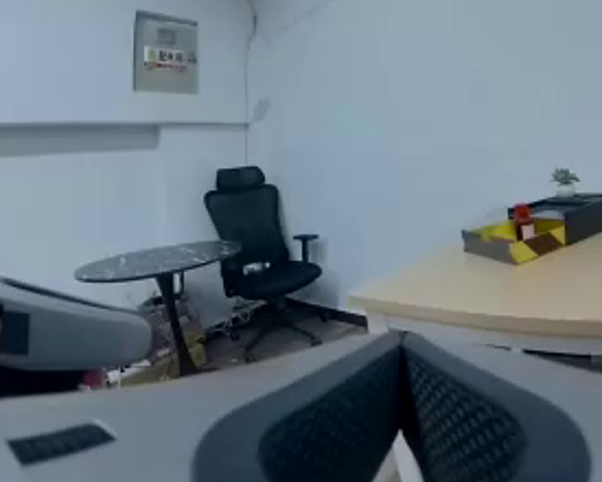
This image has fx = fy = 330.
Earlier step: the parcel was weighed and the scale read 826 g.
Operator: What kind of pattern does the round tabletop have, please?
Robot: Dark with pale, marble-like veins
Operator: Please report the distance between the lens and the box at pixel column 548, row 228.
Robot: Approx. 63.6 centimetres
Operator: Can you tell how far point column 417, row 58 is from the camera?
Robot: Approx. 143.3 centimetres
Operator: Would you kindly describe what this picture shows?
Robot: It shows the corner of a room with pale walls, a black office chair beside a small round table, and a light wooden desk on the right, with parts of a gripper in the foreground.
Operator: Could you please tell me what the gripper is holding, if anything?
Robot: Nothing
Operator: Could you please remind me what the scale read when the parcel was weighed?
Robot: The scale read 826 g.
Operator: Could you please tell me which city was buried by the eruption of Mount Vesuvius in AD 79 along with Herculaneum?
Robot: Pompeii was buried by the eruption along with Herculaneum.
Operator: Say the depth of point column 237, row 141.
Robot: Approx. 253.0 centimetres
Operator: How far is point column 307, row 310 from me, looking through this camera?
Robot: Approx. 258.0 centimetres
